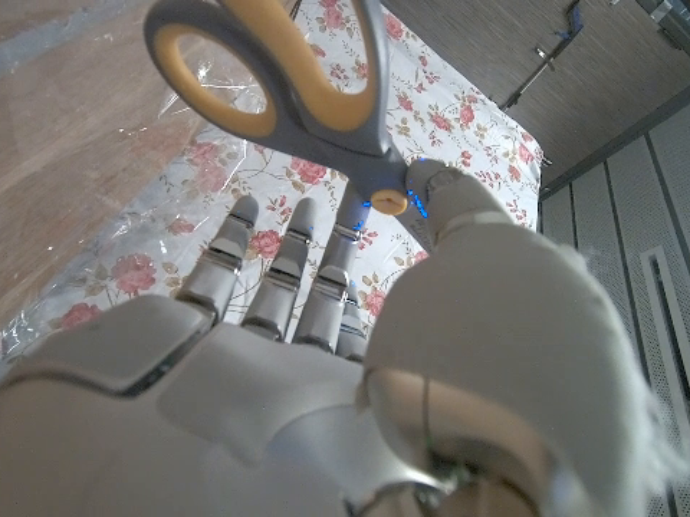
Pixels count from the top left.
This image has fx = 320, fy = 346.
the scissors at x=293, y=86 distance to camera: 4 inches
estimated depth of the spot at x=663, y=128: 63 inches
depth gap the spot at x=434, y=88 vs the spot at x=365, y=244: 11 inches
